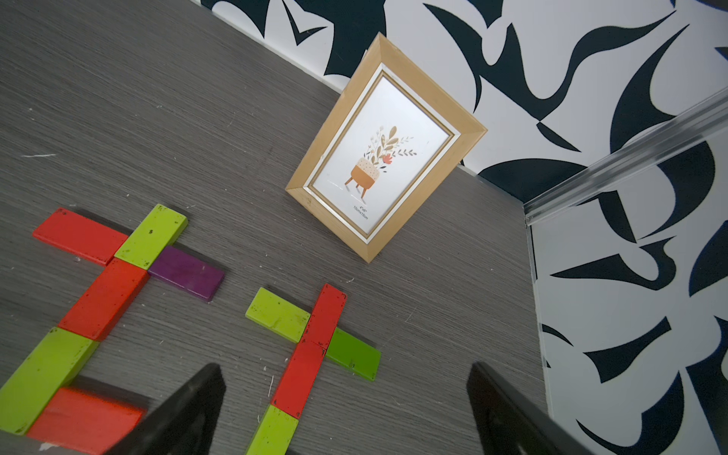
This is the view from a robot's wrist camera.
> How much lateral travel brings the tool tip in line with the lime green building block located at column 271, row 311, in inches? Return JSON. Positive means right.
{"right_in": -3.2}
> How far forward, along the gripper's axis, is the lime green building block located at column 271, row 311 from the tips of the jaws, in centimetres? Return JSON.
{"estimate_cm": 13.3}
